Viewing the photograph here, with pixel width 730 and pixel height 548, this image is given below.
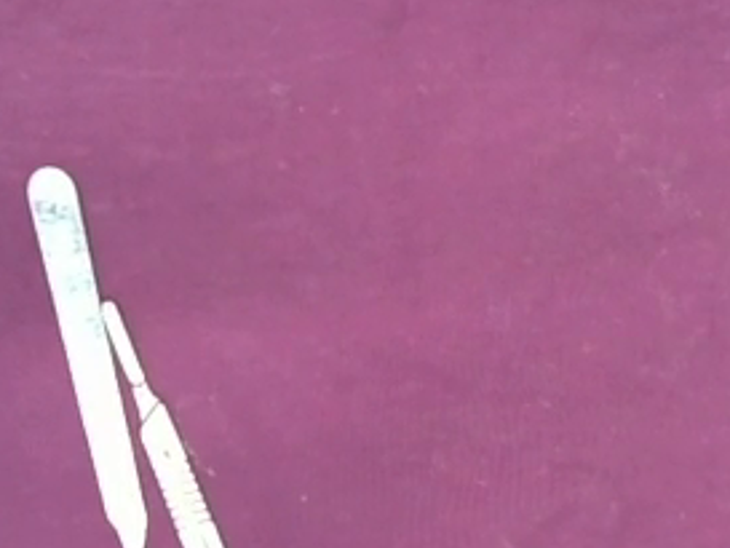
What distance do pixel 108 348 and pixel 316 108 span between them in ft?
0.265

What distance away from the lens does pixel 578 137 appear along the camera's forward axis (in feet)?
0.923

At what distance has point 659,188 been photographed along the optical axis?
287mm

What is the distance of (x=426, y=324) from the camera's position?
28.3 cm

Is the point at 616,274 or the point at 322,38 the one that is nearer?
the point at 322,38

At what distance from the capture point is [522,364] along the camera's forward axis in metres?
0.289

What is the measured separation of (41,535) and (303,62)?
14.0 centimetres

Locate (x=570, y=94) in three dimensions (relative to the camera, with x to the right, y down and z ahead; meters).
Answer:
(0.055, -0.047, 0.279)

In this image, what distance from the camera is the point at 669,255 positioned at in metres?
0.290

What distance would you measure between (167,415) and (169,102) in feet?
0.260

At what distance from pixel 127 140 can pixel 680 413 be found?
0.170 meters

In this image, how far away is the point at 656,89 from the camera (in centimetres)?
28.2

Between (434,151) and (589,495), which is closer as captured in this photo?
(434,151)

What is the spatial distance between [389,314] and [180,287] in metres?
0.054

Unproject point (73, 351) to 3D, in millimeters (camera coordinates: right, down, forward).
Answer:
(-73, 20, 271)

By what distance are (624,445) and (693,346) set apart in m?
0.035

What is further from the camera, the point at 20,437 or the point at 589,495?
the point at 589,495

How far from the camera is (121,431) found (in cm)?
27.5

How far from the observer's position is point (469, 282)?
28.3 centimetres

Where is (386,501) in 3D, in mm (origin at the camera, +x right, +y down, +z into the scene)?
(6, 64, 289)

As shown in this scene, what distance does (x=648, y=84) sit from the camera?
0.924 feet
